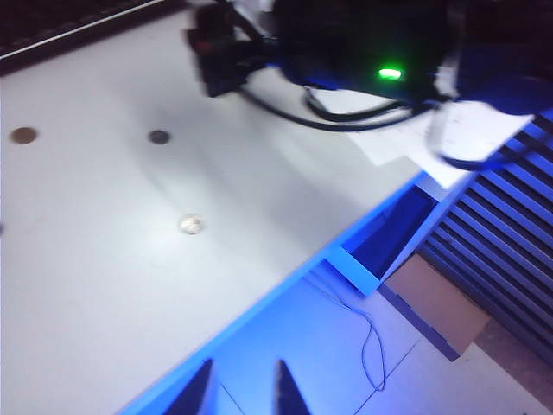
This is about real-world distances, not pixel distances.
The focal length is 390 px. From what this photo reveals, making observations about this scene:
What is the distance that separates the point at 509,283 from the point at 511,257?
8.7 cm

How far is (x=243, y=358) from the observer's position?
99.4 centimetres

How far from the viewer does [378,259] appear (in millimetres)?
1051

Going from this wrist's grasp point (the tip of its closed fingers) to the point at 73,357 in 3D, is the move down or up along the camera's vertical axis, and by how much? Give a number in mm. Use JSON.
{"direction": "down", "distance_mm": 53}

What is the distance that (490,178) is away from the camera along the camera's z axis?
0.964 m

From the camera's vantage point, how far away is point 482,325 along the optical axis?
1.119m

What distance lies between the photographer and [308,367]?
1005 millimetres

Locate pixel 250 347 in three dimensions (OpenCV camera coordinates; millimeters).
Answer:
(-87, 358, 1015)

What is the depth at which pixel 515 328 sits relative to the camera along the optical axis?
1.124m

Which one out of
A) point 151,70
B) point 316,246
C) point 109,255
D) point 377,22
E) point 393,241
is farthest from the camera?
point 393,241

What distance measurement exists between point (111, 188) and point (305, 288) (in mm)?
889

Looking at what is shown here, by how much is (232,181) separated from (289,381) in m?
0.270

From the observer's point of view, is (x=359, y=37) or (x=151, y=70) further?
(x=151, y=70)

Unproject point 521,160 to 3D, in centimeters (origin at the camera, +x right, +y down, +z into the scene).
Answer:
(53.7, -10.9, 89.2)

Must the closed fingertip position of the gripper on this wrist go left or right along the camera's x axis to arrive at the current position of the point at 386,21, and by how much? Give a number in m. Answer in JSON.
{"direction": "right", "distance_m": 0.061}

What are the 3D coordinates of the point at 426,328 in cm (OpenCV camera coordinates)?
(39.9, 33.7, 110.2)

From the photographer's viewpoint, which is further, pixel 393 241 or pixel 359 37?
pixel 393 241

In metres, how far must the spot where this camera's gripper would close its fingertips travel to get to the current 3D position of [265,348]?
0.982

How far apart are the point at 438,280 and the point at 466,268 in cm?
8.7

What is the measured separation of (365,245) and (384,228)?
0.094 m

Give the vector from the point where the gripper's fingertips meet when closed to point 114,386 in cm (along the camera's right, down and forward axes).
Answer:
(-9.1, 6.8, 13.9)

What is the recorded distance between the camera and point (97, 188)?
0.318m

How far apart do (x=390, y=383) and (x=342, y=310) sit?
0.218 metres

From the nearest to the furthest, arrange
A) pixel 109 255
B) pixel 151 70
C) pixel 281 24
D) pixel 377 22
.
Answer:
pixel 377 22 → pixel 281 24 → pixel 109 255 → pixel 151 70

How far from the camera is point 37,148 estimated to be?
333 mm

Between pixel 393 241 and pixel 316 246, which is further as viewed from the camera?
pixel 393 241

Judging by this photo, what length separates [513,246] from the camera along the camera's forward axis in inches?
39.68
